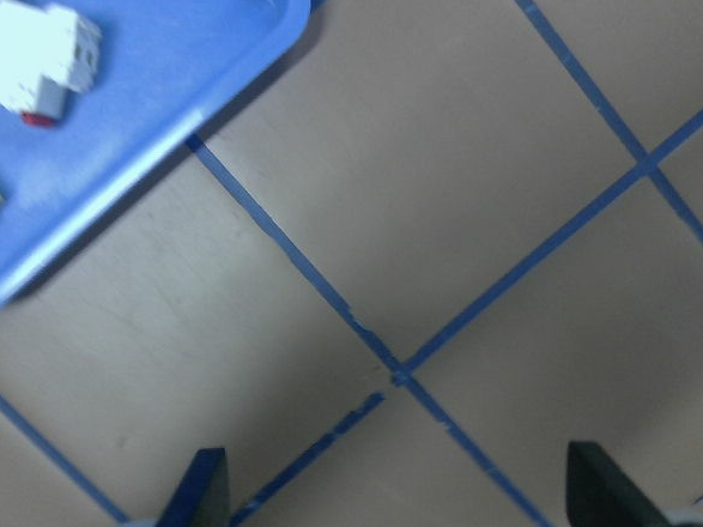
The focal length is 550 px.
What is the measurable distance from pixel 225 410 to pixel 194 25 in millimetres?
279

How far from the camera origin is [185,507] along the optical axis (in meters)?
0.116

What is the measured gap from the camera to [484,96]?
393 mm

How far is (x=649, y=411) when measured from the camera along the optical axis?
430 millimetres

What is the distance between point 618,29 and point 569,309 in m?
0.204

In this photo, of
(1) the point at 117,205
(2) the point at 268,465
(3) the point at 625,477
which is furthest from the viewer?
(2) the point at 268,465

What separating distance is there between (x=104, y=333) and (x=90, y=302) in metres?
0.025

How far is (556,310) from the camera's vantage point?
0.417 meters

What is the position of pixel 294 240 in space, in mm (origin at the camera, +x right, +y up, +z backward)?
(-42, 17, -405)

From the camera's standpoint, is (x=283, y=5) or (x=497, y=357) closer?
(x=283, y=5)

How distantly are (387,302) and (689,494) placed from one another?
0.288 meters

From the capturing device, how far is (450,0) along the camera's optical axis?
383 millimetres

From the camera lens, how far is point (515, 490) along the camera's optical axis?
0.436m

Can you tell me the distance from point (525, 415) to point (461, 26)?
0.955 feet

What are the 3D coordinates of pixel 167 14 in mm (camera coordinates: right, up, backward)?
(-127, 171, -377)

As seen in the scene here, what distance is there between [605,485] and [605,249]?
12.68 inches

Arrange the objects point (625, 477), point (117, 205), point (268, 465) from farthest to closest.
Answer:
point (268, 465) > point (117, 205) > point (625, 477)

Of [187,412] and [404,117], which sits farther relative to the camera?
[187,412]

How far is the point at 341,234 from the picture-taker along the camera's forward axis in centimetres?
40.5

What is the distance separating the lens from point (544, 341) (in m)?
0.420

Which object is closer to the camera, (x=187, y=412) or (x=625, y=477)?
(x=625, y=477)

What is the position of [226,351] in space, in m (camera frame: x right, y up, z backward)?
(-0.093, -0.066, -0.415)

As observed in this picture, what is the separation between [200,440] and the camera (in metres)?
0.425
